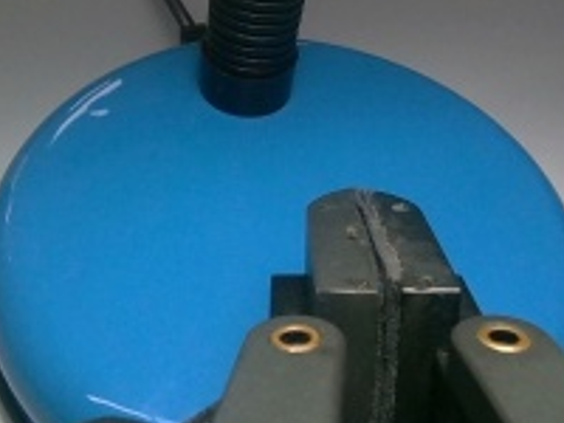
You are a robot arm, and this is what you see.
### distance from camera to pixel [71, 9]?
Somewhere near 229 millimetres.

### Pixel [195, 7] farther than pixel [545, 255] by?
It's 101 millimetres deeper.

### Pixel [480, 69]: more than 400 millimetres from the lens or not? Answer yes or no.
No.

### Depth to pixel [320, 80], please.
I'd estimate 171 millimetres.

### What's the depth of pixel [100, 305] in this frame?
I'd estimate 118 millimetres.

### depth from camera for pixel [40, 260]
Looks like 124 millimetres.

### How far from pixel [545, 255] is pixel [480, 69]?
Just about 116 millimetres.

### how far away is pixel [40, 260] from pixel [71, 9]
Around 138 millimetres, point to point.

